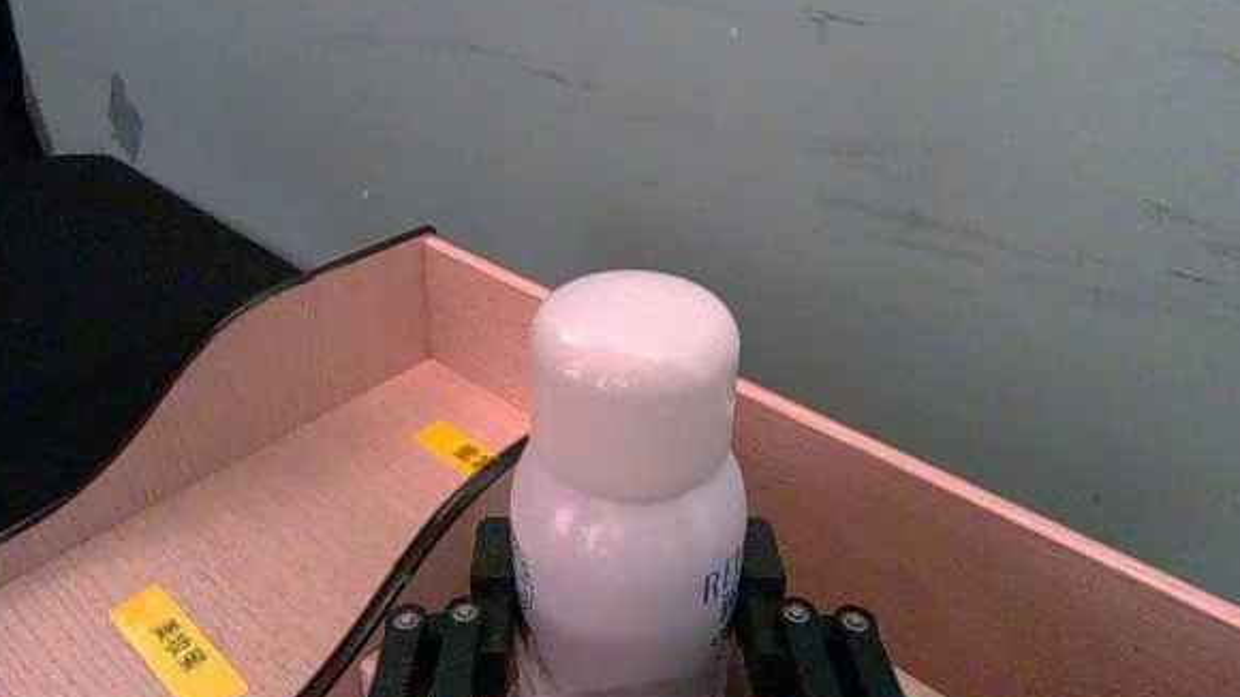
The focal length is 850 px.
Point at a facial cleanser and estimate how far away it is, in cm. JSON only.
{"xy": [629, 456], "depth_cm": 12.3}
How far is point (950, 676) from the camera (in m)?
0.224
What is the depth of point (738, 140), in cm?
31.0
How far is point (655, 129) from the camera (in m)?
0.334
